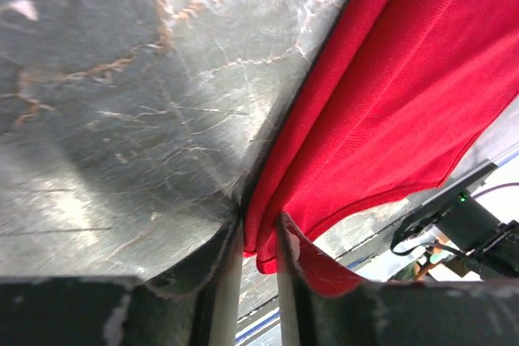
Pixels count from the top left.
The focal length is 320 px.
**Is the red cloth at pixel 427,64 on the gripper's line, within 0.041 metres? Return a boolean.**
False

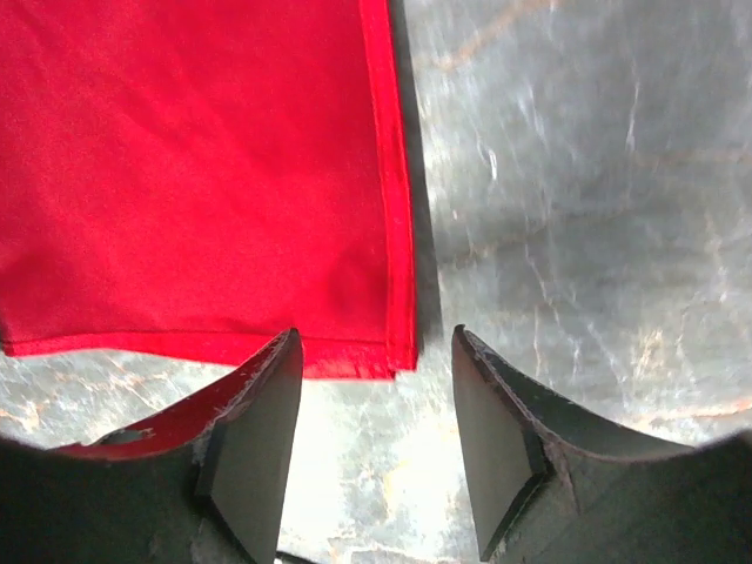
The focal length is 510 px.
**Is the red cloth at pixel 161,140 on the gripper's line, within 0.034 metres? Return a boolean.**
False

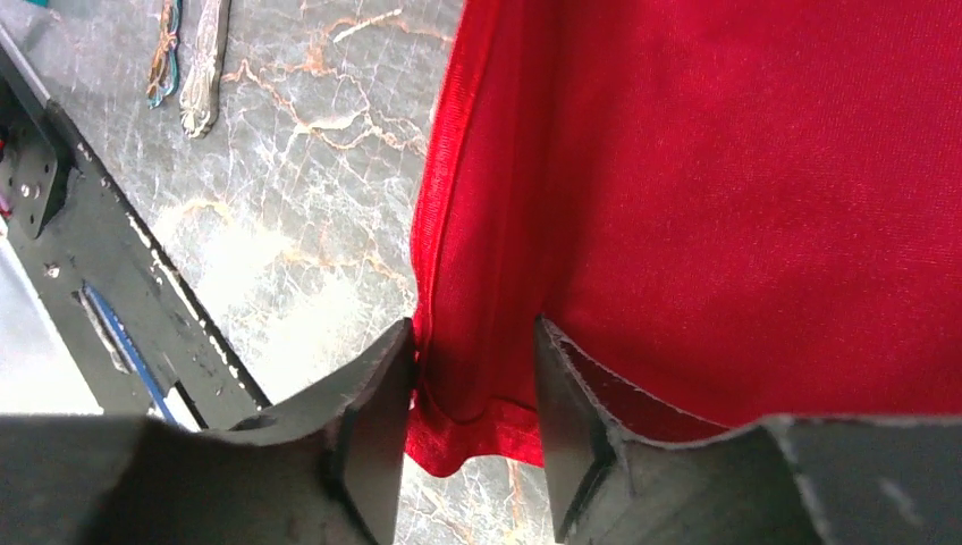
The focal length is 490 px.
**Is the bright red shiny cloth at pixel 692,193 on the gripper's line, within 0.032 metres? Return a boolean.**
False

